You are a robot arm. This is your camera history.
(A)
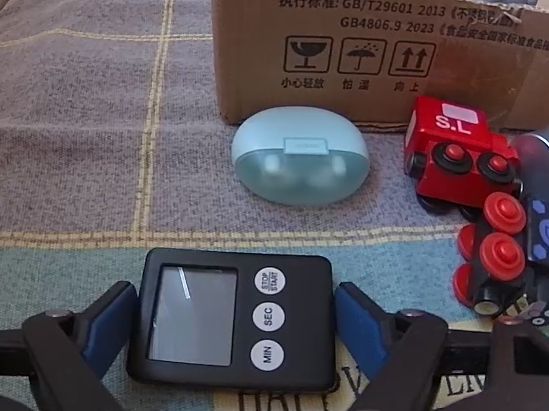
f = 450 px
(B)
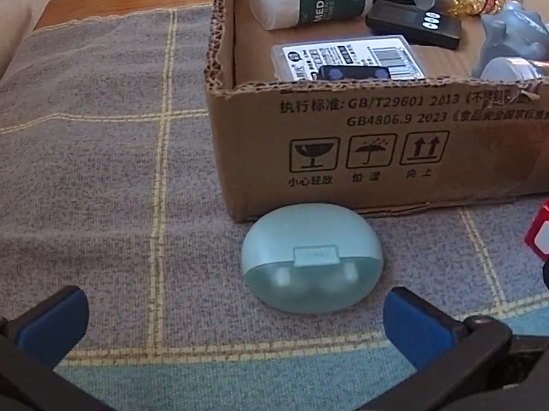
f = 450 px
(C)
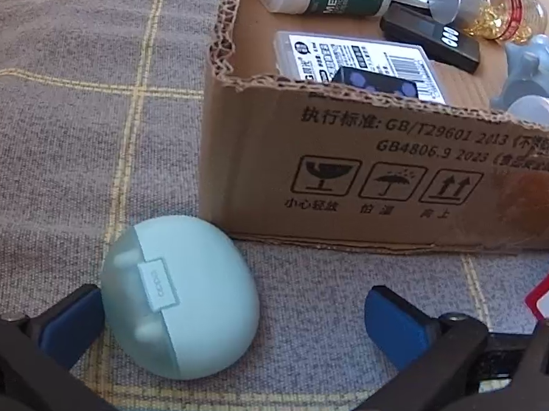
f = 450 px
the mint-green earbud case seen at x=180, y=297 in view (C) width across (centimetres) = 4.8
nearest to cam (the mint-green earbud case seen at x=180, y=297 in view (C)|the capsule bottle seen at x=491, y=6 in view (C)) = mint-green earbud case
